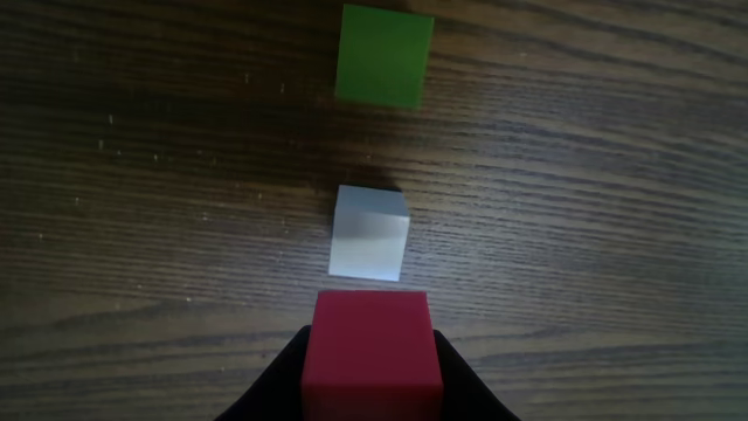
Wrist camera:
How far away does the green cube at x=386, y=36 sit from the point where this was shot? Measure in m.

0.11 metres.

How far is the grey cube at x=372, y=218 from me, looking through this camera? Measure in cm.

13 centimetres.

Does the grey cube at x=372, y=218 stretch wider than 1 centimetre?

Yes.

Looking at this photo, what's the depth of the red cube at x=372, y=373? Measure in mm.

71 millimetres.

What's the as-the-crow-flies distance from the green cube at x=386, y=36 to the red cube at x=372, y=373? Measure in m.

0.09 metres.

